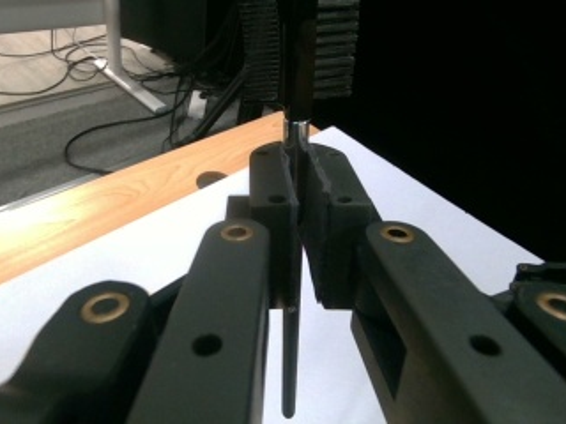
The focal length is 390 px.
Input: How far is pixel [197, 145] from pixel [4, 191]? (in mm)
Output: About 1022 mm
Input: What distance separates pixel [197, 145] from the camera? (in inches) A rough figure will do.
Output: About 22 in
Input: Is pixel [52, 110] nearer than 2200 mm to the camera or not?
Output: Yes
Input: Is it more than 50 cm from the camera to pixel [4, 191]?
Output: Yes
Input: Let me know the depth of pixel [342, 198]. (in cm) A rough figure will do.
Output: About 9 cm
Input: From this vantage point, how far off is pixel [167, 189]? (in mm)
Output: About 481 mm
